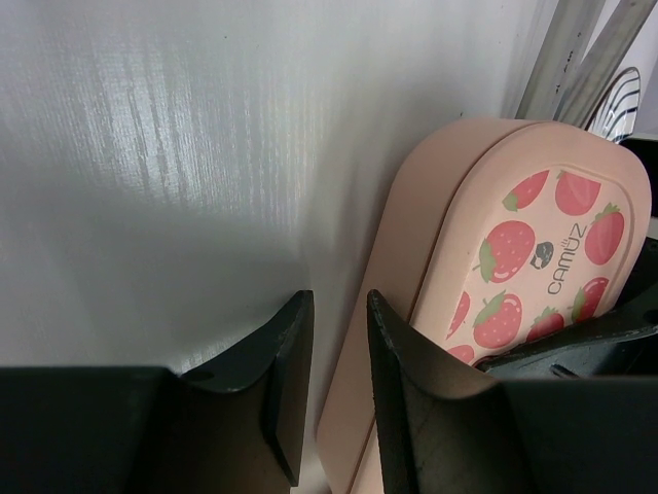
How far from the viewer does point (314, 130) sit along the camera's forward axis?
0.126 metres

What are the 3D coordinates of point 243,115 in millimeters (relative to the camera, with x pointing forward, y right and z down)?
(107, -24, -35)

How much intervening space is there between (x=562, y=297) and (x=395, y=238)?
76mm

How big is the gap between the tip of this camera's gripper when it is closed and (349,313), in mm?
31

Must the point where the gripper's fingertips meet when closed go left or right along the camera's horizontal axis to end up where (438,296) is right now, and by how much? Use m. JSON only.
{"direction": "right", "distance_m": 0.033}

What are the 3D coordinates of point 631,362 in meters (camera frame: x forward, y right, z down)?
(0.164, 0.123, 0.048)

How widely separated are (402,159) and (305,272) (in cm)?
6.2

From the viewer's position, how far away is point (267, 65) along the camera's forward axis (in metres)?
0.106

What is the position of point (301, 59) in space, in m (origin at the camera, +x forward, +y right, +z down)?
(0.113, -0.009, -0.053)

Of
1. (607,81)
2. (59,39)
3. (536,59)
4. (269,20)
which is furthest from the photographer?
(607,81)

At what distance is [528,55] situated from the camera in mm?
214

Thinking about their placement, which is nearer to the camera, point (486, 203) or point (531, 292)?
point (486, 203)

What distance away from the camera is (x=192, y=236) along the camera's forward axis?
0.357 ft

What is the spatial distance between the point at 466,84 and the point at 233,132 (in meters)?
0.122

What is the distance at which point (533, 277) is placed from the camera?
149mm

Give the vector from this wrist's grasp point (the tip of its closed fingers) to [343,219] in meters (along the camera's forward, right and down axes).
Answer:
(0.003, 0.003, -0.030)

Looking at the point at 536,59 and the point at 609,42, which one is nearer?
the point at 536,59

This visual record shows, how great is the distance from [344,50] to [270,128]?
0.035m

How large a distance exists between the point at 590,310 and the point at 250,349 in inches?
6.07

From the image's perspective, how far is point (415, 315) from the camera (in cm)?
13.6

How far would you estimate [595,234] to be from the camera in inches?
6.10

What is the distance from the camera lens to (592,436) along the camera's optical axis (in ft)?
0.097

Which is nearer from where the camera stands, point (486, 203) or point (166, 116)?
point (166, 116)

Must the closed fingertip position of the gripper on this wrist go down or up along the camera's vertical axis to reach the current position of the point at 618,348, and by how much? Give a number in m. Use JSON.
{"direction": "down", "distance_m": 0.020}

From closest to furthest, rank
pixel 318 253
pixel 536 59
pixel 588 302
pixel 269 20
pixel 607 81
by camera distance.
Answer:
pixel 269 20 → pixel 318 253 → pixel 588 302 → pixel 536 59 → pixel 607 81

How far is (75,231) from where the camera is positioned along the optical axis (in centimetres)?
8.7

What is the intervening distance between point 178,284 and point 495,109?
0.592 ft
